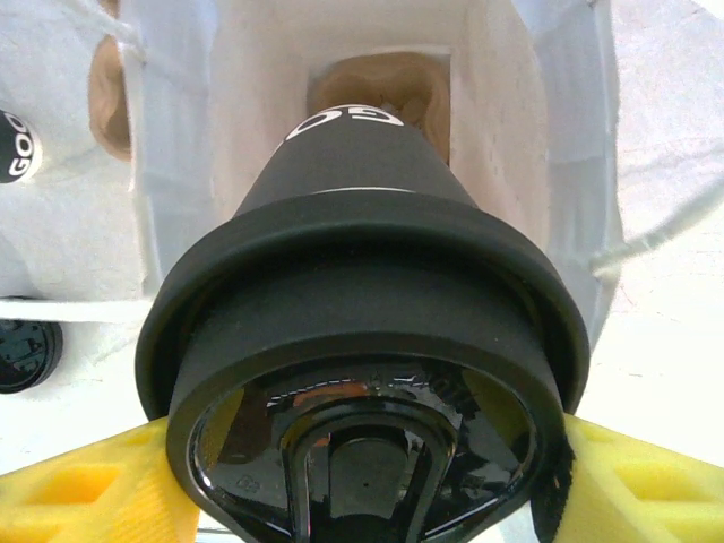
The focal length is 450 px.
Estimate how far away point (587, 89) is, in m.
0.128
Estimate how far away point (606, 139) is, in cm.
12.3
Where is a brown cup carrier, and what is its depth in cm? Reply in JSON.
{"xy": [405, 84], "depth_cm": 33.8}
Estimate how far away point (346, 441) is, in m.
0.075
